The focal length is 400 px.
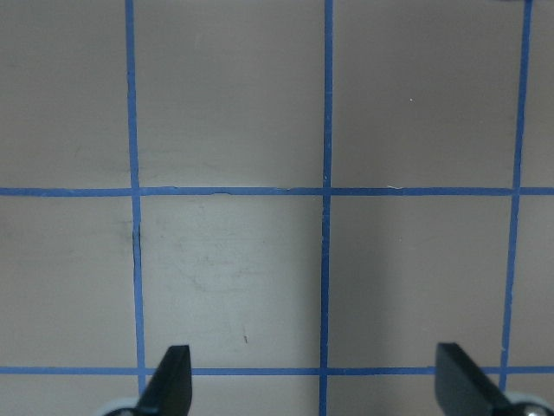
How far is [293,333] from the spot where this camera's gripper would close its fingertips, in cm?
38.0

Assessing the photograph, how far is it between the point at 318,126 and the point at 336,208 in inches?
4.12

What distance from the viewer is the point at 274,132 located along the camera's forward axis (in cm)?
49.8

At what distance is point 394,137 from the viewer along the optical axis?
1.640 ft

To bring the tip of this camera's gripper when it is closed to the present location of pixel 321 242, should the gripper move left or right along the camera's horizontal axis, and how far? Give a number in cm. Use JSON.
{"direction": "right", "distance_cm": 4.0}

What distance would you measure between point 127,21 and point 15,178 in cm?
24.0

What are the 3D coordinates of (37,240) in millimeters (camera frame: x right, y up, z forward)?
(-310, -42, 509)

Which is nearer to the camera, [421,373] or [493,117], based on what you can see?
[493,117]

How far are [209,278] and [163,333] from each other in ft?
0.32

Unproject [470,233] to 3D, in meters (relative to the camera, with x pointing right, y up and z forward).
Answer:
(0.243, -0.034, 0.513)

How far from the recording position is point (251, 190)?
0.51 m

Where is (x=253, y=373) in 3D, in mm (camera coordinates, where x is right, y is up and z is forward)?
(-37, -221, 530)

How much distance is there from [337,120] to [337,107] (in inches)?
0.62

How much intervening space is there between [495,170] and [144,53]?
46.0 centimetres

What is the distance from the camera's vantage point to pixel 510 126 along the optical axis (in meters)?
0.50

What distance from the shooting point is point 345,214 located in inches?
20.06

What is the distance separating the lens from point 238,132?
0.50 meters

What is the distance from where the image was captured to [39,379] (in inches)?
20.81

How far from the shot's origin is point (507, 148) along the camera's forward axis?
50.2cm

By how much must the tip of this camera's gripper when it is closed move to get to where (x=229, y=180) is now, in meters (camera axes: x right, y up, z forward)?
(-0.076, 0.092, 0.343)

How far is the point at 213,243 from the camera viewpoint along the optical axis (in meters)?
0.51

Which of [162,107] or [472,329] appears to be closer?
[162,107]

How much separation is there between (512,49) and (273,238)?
37.7cm

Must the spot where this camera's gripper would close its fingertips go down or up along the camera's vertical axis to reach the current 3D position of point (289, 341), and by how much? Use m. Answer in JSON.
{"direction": "down", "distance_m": 0.118}
